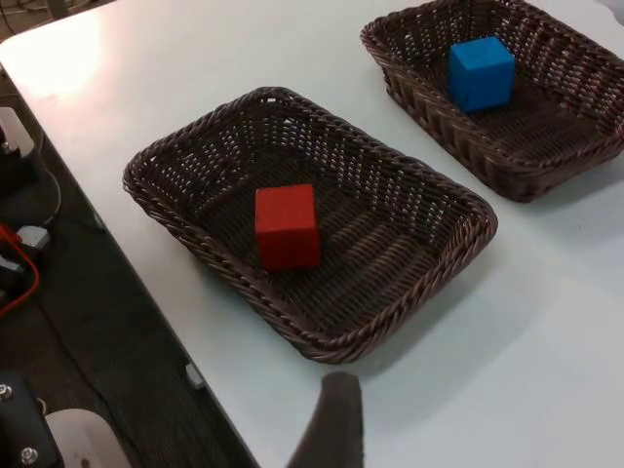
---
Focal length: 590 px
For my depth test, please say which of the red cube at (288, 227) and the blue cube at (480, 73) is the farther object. the blue cube
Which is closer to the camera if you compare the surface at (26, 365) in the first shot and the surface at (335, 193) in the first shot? the surface at (335, 193) in the first shot
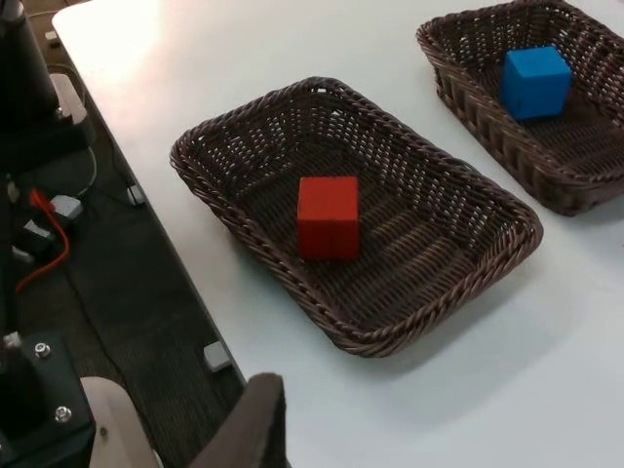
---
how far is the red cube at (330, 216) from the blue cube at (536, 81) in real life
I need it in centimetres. 27.4 cm
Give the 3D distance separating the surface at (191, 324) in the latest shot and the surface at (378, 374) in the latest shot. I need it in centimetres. 100.3 cm
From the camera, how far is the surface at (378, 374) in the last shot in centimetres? 44.0 cm
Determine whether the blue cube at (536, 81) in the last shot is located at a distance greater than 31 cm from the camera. yes
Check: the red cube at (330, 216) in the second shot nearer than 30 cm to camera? no
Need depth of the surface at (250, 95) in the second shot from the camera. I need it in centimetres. 69.2 cm
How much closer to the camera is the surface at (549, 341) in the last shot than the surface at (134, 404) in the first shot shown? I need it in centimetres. 81.8 cm
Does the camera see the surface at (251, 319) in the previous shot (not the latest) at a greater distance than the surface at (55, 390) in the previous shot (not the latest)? no
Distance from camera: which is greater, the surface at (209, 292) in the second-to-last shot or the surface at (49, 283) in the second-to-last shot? the surface at (49, 283) in the second-to-last shot
